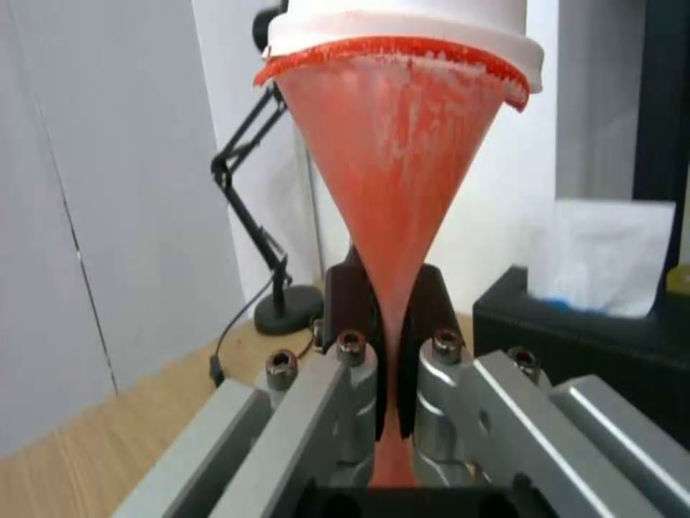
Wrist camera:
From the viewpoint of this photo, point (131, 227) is 91.5 cm away.
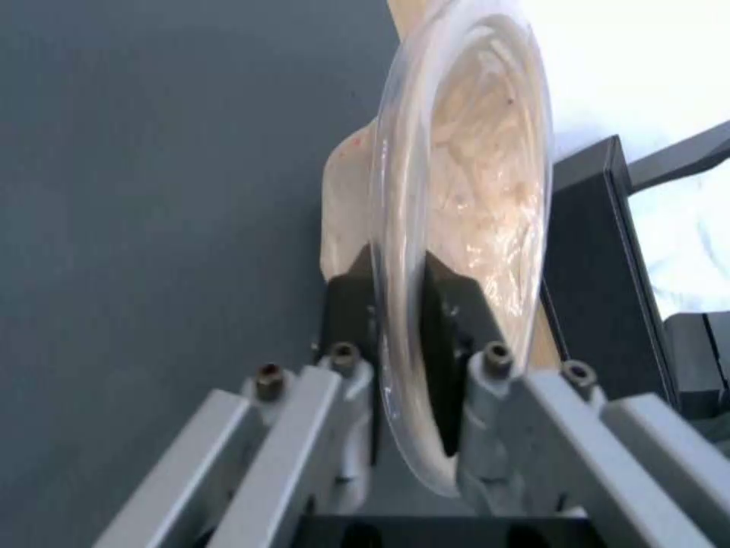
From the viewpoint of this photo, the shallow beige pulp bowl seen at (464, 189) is 17.3 cm away.
